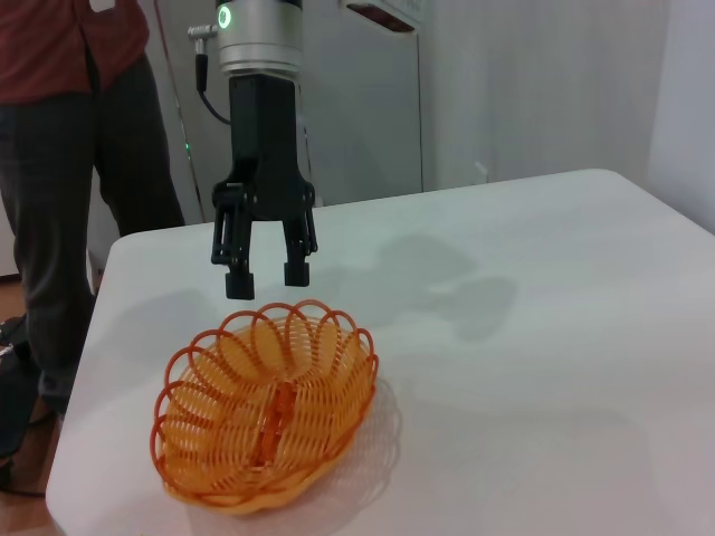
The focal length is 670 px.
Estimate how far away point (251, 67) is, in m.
0.429
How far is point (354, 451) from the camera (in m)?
0.454
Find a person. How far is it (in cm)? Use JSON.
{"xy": [67, 168], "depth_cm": 115.6}
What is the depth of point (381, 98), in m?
1.965
